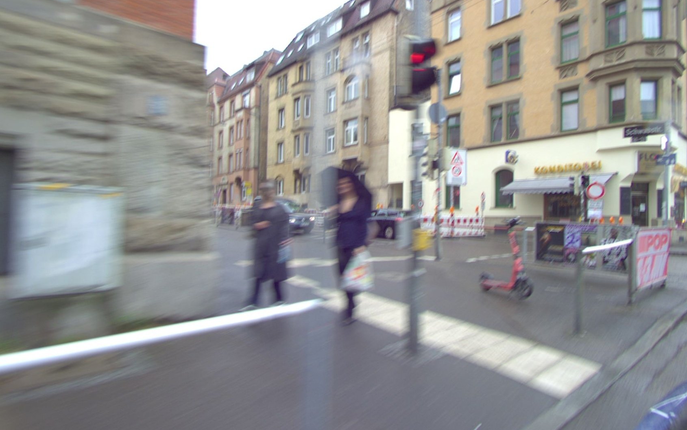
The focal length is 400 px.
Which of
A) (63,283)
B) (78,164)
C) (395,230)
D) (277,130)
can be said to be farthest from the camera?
(277,130)

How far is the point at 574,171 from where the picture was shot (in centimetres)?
2034

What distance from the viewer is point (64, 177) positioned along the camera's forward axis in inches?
159

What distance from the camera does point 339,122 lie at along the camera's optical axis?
6.48ft

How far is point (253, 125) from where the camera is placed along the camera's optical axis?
46701 mm

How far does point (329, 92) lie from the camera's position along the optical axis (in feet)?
7.00

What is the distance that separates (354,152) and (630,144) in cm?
1807

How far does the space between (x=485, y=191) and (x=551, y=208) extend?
368cm

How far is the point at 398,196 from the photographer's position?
3067cm

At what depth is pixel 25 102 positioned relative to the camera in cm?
383

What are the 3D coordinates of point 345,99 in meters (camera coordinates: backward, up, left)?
(-2.00, 0.55, -0.01)

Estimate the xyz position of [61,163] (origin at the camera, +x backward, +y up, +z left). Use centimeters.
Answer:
(-401, 50, 283)

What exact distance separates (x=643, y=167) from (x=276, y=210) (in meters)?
19.4

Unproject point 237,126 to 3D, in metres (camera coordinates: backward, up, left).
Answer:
(-48.91, 10.42, 12.90)

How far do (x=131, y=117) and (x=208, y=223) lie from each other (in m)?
1.41

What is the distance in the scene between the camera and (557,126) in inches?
824

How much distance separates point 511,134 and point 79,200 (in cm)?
2780

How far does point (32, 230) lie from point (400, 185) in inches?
1114

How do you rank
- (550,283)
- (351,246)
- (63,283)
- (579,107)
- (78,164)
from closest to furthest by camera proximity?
(63,283) → (78,164) → (351,246) → (550,283) → (579,107)

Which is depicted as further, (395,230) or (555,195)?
(555,195)

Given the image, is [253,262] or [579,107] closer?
[253,262]

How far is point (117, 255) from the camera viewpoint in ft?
14.0

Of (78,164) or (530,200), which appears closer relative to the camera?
(78,164)
